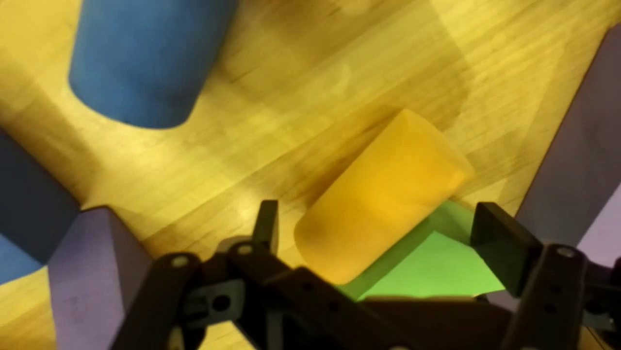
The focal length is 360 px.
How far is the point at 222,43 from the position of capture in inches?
5.42

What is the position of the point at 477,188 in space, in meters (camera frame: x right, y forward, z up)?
(0.092, 0.197, -0.007)

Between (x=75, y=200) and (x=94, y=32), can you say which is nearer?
(x=94, y=32)

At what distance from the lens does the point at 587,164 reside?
0.152 m

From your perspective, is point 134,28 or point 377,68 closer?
point 134,28

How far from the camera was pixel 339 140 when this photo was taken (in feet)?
0.555

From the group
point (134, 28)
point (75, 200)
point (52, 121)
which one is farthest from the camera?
point (75, 200)

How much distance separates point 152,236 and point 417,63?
6.30 inches

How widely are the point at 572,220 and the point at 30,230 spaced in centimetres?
23.1

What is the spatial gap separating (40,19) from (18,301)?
0.176 meters

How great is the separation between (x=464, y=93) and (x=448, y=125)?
1.6 centimetres

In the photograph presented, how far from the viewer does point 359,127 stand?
166 mm

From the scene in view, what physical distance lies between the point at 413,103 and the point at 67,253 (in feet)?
0.590

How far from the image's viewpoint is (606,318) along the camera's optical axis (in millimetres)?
112

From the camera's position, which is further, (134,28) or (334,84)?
(334,84)

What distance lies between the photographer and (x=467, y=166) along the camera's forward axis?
143mm

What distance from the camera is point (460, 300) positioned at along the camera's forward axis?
9.5 cm

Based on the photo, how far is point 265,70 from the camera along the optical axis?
146 mm

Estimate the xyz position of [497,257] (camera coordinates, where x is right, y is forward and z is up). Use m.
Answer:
(0.073, 0.140, -0.032)

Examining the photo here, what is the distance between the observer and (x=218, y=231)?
197 mm

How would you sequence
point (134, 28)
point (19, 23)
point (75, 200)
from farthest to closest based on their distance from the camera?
point (75, 200), point (19, 23), point (134, 28)

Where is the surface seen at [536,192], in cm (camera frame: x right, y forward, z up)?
(11.7, 18.5, -0.9)

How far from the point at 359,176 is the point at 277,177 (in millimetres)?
46
